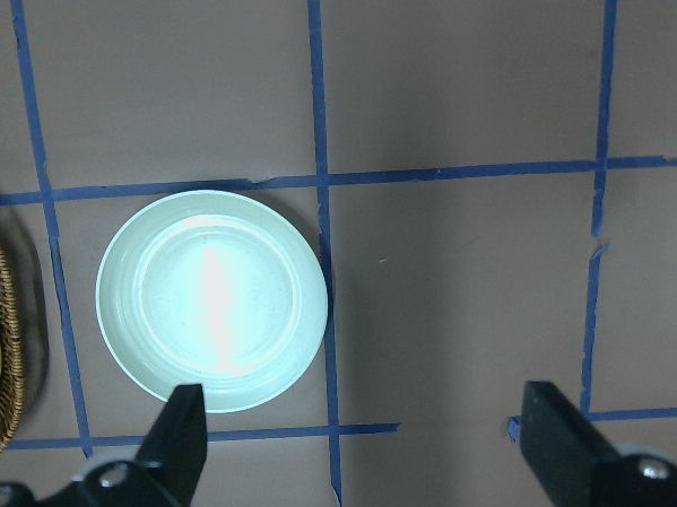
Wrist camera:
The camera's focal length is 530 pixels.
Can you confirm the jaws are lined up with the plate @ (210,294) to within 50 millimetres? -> nope
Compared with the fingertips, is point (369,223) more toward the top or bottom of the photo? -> top
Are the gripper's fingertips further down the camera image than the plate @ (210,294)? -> yep
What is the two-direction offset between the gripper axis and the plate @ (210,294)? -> left: 119 millimetres, then down: 47 millimetres
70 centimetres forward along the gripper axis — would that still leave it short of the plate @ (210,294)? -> nope
